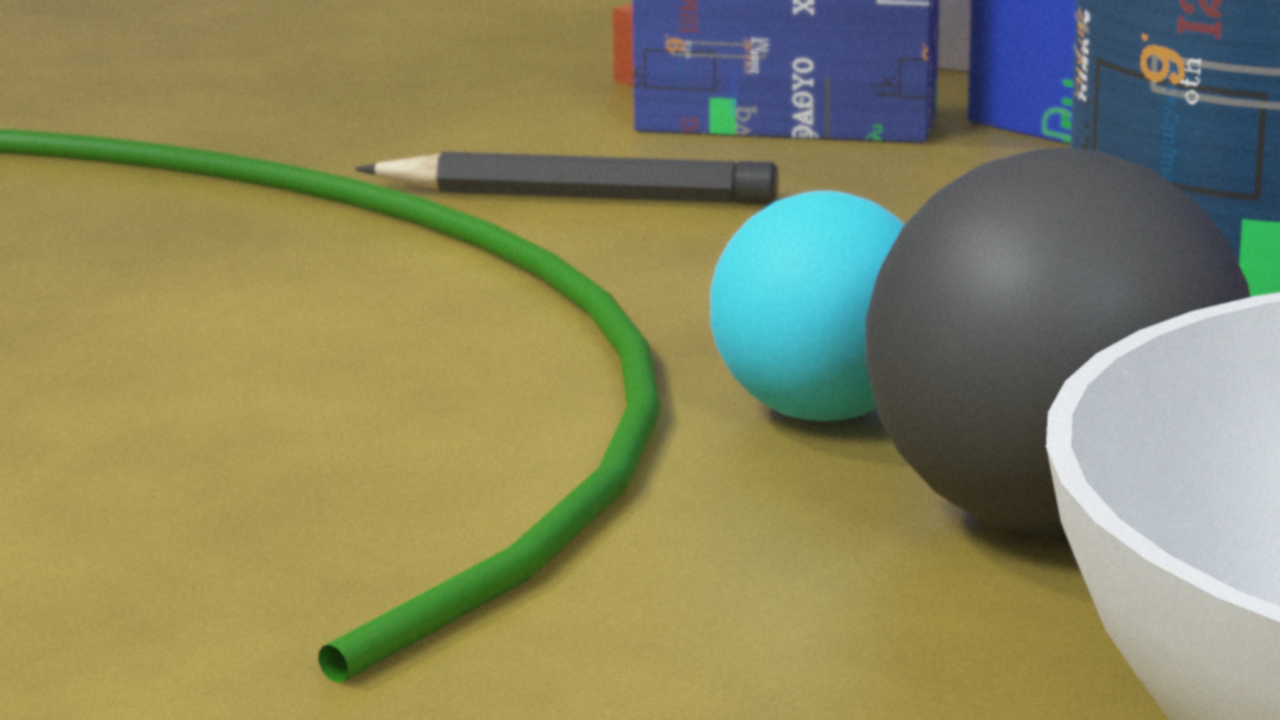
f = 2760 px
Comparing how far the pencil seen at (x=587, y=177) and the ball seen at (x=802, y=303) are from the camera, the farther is the pencil.
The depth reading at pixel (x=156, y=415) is 490 mm.
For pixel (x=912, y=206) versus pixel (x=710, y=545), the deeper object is pixel (x=912, y=206).
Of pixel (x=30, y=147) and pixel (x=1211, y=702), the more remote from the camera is pixel (x=30, y=147).
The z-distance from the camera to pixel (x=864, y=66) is 642 mm.
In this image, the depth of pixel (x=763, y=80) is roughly 648 mm.
